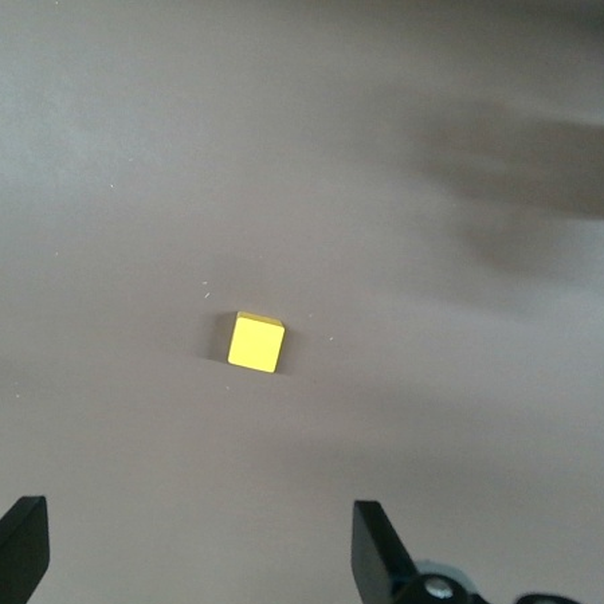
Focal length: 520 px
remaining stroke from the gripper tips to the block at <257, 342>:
37.5 centimeters
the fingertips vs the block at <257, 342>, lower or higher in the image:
lower
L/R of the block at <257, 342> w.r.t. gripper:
right
